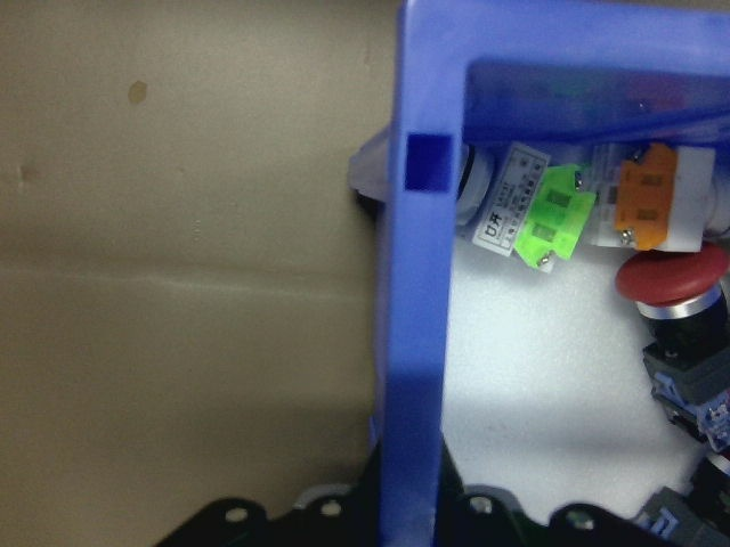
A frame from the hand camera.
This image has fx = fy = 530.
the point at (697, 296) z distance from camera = 0.191 m
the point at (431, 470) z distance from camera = 0.104 m
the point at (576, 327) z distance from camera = 0.230 m
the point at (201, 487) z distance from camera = 0.248 m
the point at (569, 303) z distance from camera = 0.229 m
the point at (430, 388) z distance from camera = 0.100 m
